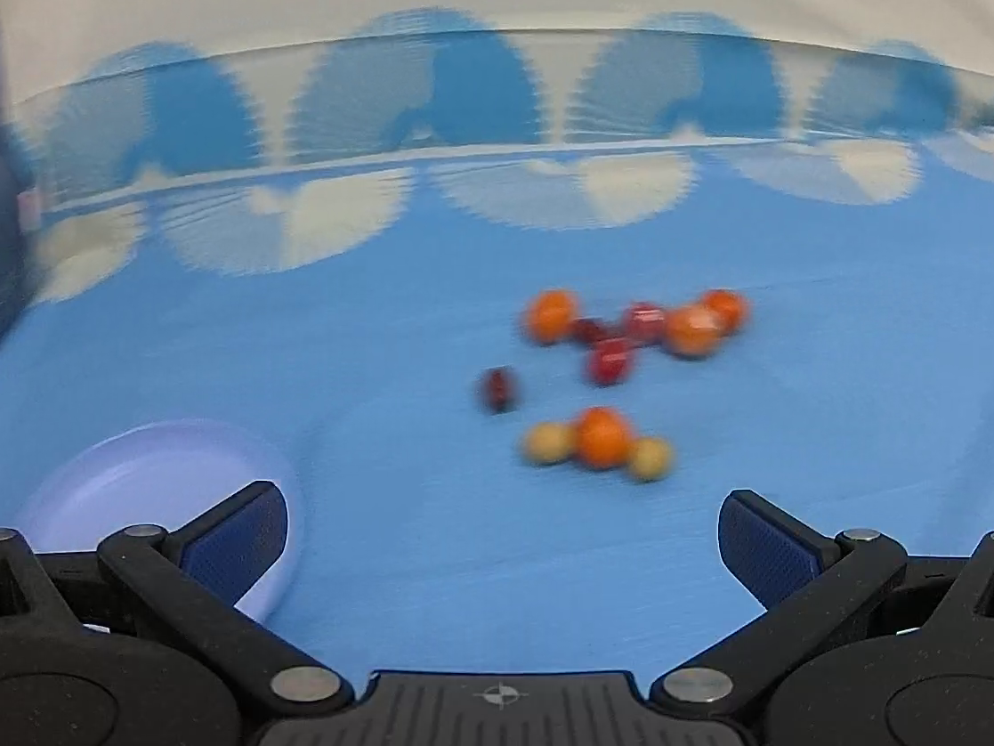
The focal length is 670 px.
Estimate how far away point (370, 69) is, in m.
0.654
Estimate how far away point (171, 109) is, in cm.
62.8
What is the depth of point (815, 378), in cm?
44.1
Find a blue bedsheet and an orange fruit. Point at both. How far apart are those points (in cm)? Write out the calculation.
Blue bedsheet: at (976, 343), depth ~ 44.9 cm
Orange fruit: at (605, 435), depth ~ 38.4 cm
Difference across the image ~ 33.4 cm
Depth difference = 44.9 - 38.4 = 6.5 cm
Straight-line distance = sqrt(difference across the image**2 + depth difference**2) = sqrt(33.4**2 + 6.5**2) = 34.0 cm
